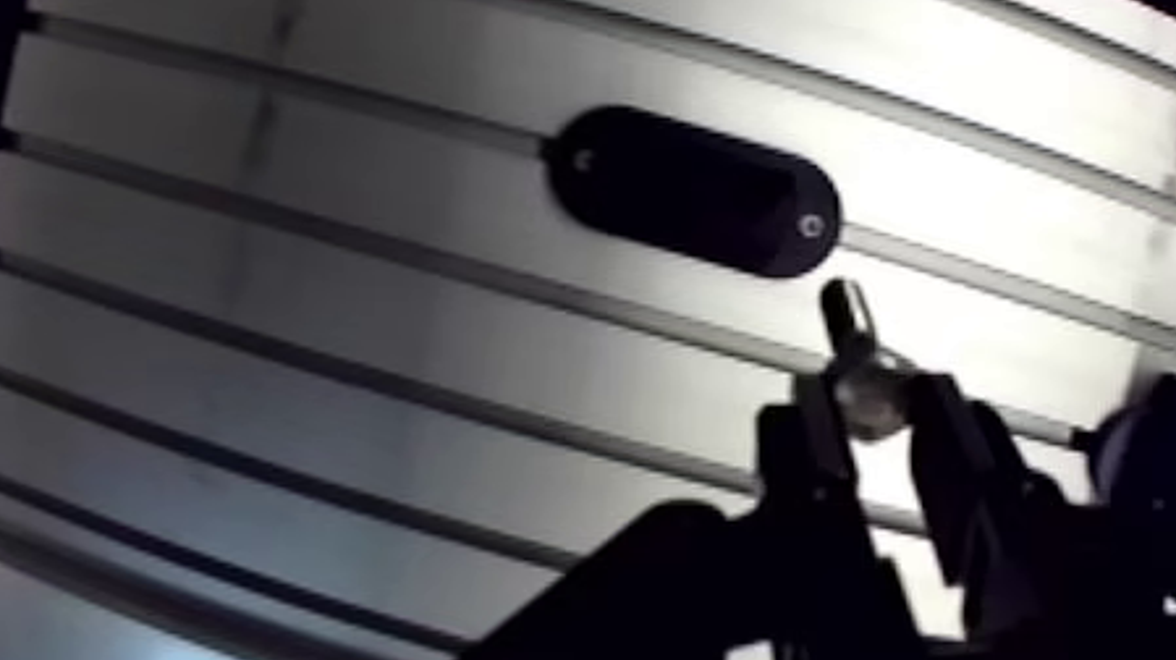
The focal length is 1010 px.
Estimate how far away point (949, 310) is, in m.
0.369
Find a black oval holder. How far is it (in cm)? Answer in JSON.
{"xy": [692, 189], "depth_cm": 34.6}
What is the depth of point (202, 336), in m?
0.357
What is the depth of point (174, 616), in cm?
36.7
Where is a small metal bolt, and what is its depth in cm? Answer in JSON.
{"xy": [855, 347], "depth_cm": 18.6}
